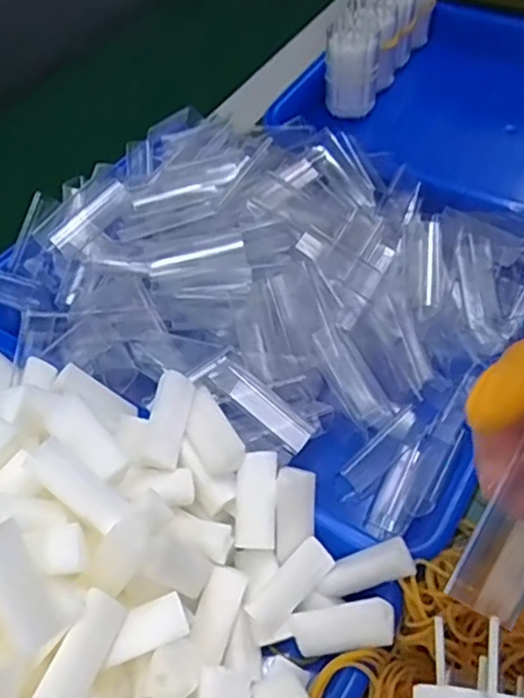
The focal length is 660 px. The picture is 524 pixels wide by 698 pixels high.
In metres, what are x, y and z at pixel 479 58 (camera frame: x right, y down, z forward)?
(0.201, -0.269, 0.625)

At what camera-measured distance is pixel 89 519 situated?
26.1 cm

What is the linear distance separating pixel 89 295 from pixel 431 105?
0.388 m

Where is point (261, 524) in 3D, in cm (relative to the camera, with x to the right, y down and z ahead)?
(0.0, 8.3, 30.9)

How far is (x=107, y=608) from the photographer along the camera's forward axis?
25.4 centimetres

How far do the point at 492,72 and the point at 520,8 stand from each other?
16.7 cm

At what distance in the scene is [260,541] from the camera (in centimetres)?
30.6

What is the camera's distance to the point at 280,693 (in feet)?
0.888

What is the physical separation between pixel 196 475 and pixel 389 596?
107 millimetres

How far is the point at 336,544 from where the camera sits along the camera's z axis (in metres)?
0.320

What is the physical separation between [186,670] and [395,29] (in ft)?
1.664

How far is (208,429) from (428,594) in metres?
0.129

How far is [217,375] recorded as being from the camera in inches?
14.47

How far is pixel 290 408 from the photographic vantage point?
36.5 centimetres

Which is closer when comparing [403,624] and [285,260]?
[403,624]

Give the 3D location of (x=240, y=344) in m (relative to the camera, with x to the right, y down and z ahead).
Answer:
(-0.012, -0.002, 0.372)

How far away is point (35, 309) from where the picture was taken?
403 mm

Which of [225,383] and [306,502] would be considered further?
[225,383]

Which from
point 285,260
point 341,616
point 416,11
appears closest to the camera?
point 341,616

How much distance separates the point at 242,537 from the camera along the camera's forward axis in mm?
311

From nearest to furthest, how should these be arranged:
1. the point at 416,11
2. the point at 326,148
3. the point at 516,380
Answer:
1. the point at 516,380
2. the point at 326,148
3. the point at 416,11

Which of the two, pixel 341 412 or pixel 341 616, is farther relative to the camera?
pixel 341 412

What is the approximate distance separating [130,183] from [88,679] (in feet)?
1.117
